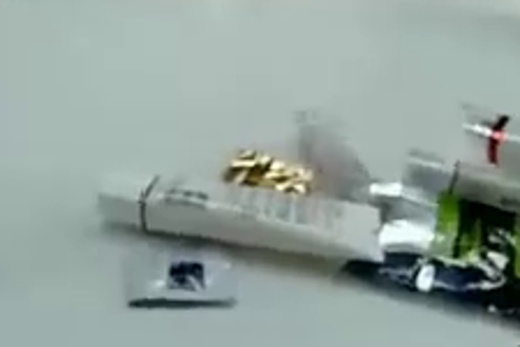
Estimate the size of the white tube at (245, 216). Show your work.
Physical size ≈ 18.4 cm
Edge pixels: (100, 193), (378, 237)
Size in pixels = √((378 - 100)² + (237 - 193)²) = 281 px
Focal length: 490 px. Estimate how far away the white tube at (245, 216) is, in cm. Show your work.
Distance from the camera = focal length · physical size / size in pixels = 490 · 18.4 / 281 = 32.1 cm
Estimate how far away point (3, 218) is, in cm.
32.7
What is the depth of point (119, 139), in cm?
43.2
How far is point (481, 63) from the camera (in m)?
0.677
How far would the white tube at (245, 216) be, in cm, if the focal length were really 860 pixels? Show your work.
Distance from the camera = focal length · physical size / size in pixels = 860 · 18.4 / 281 = 56.3 cm
